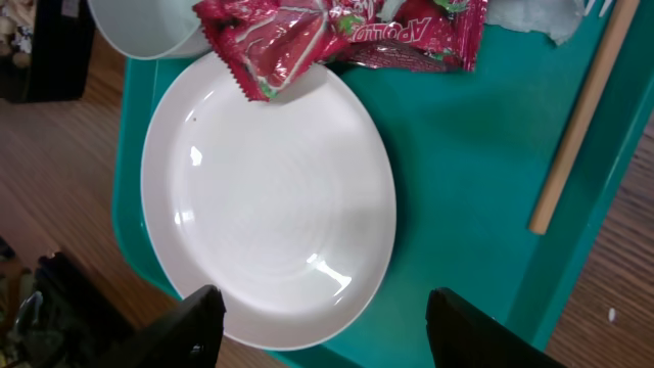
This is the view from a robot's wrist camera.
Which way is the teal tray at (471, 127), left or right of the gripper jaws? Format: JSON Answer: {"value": "right"}
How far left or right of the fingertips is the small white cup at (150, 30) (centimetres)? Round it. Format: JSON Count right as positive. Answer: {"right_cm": -12}
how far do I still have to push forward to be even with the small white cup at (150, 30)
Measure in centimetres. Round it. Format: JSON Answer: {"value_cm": 17}
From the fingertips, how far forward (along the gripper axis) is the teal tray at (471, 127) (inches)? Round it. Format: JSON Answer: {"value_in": 4}
